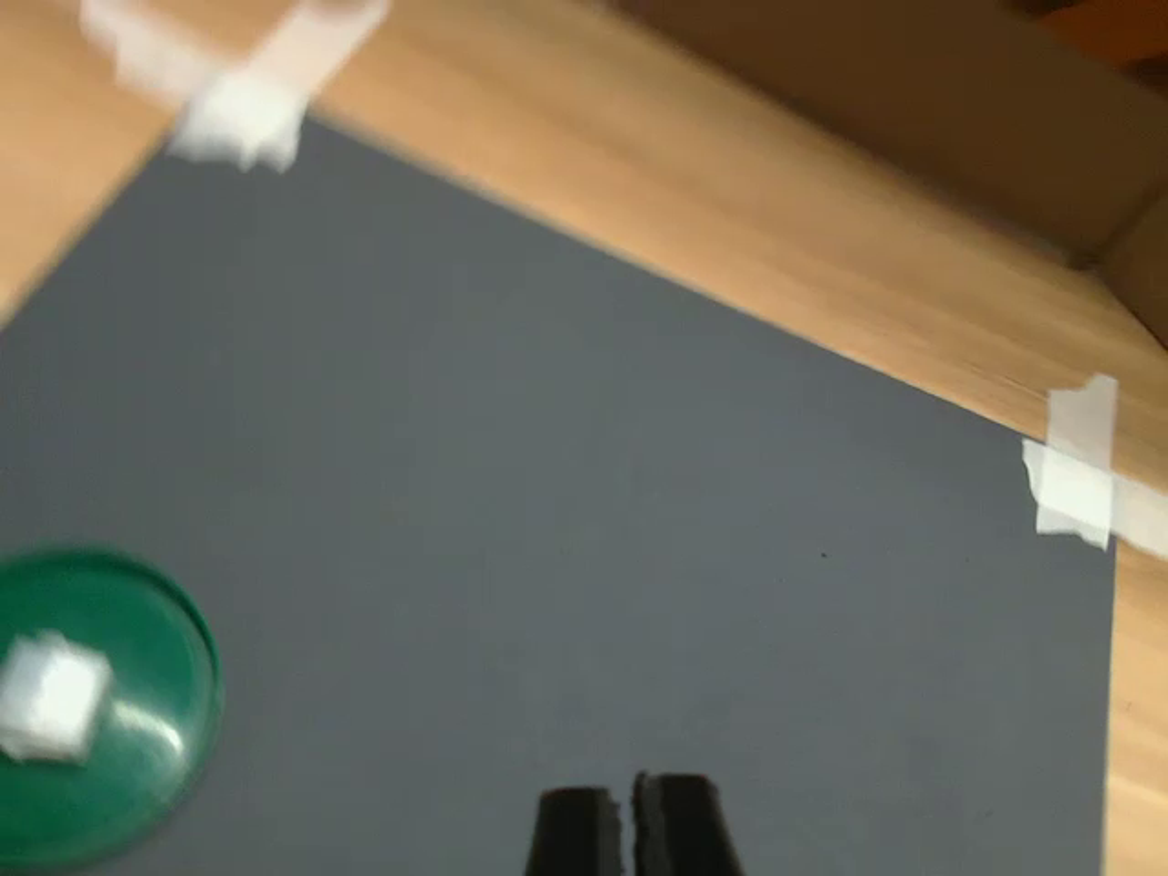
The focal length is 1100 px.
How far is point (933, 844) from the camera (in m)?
0.349
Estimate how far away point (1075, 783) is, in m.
0.374
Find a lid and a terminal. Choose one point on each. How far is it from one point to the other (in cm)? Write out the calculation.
Lid: at (146, 767), depth ≈ 30.0 cm
Terminal: at (53, 699), depth ≈ 29.5 cm
Offset across the image ≈ 3.0 cm
Depth offset = 30.0 - 29.5 = 0.5 cm
Total distance = sqrt(offset across the image^2 + depth offset^2) = sqrt(3.0^2 + 0.5^2) = 3.0 cm
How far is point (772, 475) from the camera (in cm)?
40.9
